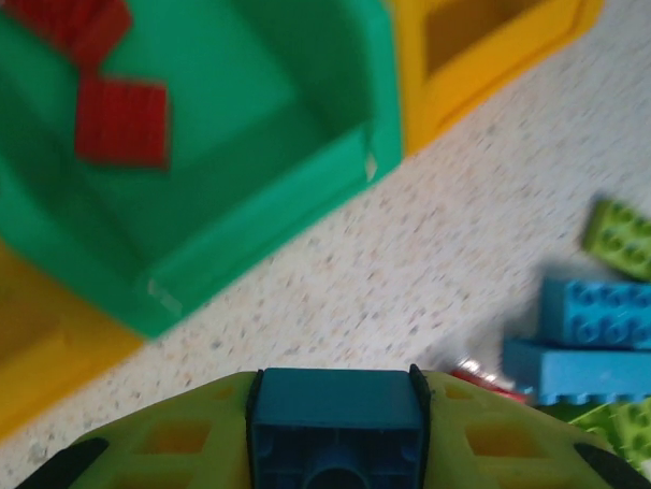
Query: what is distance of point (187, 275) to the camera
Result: 143 mm.
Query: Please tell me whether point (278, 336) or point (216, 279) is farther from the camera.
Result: Point (278, 336).
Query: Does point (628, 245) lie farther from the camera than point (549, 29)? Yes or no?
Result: Yes.
